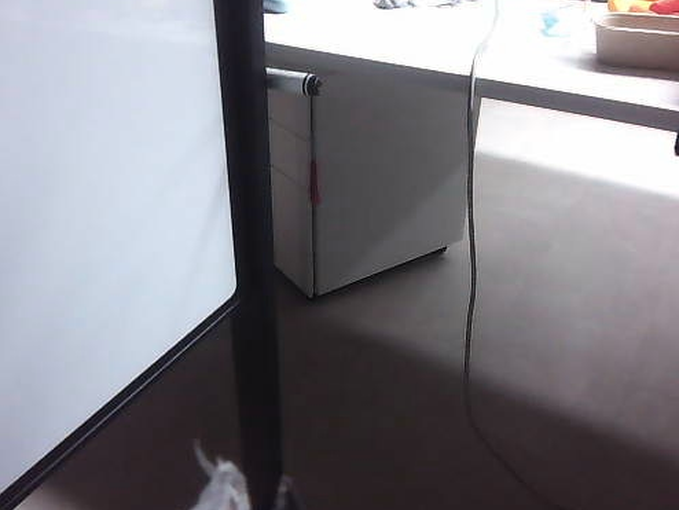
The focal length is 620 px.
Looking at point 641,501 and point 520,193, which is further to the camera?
point 520,193

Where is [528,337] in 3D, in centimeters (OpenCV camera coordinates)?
(44.0, 19.2, 147.3)

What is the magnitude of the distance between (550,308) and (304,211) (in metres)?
0.660

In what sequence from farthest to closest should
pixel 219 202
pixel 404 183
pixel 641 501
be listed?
pixel 404 183
pixel 641 501
pixel 219 202

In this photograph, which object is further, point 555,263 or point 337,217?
point 555,263

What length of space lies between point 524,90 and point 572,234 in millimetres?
1210

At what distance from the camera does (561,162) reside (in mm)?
2315

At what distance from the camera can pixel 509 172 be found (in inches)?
88.37

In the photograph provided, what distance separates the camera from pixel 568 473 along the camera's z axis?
3.783ft

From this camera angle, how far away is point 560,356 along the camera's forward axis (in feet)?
4.652

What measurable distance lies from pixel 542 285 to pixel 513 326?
0.209 metres

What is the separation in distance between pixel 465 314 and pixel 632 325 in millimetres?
391

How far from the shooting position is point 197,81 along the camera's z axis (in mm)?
413

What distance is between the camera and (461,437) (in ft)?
3.997

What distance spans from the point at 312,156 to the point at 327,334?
1.395 feet

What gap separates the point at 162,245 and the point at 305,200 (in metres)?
1.005

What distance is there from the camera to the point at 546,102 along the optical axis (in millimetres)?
755

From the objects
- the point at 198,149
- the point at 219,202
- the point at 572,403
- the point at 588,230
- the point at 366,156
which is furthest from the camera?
the point at 588,230

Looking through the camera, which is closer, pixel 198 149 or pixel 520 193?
pixel 198 149

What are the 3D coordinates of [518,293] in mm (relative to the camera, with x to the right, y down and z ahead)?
(459, 99, 1619)

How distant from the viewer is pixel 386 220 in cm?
158.5

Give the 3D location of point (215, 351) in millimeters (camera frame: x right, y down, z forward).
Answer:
(-292, 226, 1453)

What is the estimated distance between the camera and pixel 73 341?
0.370 m
